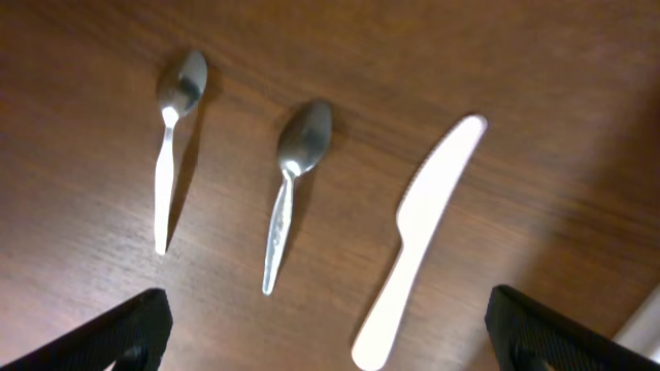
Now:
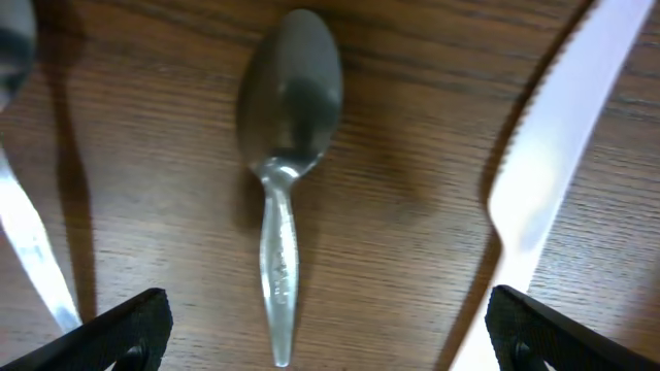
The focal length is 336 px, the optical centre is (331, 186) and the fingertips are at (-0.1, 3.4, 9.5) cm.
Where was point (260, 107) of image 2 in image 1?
[292, 138]
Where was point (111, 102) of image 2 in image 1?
[223, 122]
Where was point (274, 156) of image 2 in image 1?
[291, 161]
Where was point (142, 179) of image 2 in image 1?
[225, 162]
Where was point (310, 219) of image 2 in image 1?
[303, 203]
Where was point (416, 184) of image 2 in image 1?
[361, 198]
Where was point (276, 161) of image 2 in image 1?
[291, 164]
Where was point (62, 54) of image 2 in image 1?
[209, 96]
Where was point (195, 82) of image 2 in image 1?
[264, 121]
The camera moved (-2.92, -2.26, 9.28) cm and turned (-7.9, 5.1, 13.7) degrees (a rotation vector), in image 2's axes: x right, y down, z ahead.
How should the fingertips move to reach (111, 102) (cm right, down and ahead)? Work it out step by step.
Same point in image 1: (223, 122)
Lens distortion: small
With the camera's turn undone = (223, 122) rotated by (7.9, -5.1, -13.7) degrees = (166, 103)
Parallax in x = 166 - 111 = 55 px
Pixels from centre = 166 - 331 = -165 px
Depth = (focal length * move right - pixels from centre * move ahead) / parallax = (336 * (-2.92) - (-165) * 9.28) / 55 = (-981.12 - (-1531.2)) / 55 = 550.08 / 55 = 10.0 cm
Right of the camera = (x - centre x) * depth / focal length = (111 - 331) * 10.0 / 336 = -6.5 cm
Down from the camera = (y - centre y) * depth / focal length = (102 - 186) * 10.0 / 336 = -2.5 cm
From the fingertips = (right, down, depth) - fingertips = (-6.5, -2.5, 10.0) - (-0.1, 3.4, 9.5) = (-6.4, -5.9, 0.5) cm
If I closed now, would that point be between the fingertips? no
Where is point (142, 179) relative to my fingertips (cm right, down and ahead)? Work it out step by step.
Same point in image 1: (225, 162)
Lens distortion: small
With the camera's turn undone = (225, 162) rotated by (7.9, -5.1, -13.7) degrees = (181, 144)
Parallax in x = 181 - 142 = 39 px
Pixels from centre = 181 - 331 = -150 px
Depth = (focal length * move right - pixels from centre * move ahead) / parallax = (336 * (-2.92) - (-150) * 9.28) / 39 = (-981.12 - (-1392)) / 39 = 410.88 / 39 = 10.5 cm
Right of the camera = (x - centre x) * depth / focal length = (142 - 331) * 10.5 / 336 = -5.9 cm
Down from the camera = (y - centre y) * depth / focal length = (179 - 186) * 10.5 / 336 = -0.2 cm
From the fingertips = (right, down, depth) - fingertips = (-5.9, -0.2, 10.5) - (-0.1, 3.4, 9.5) = (-5.8, -3.6, 1.0) cm
If I closed now, would that point be between the fingertips? no
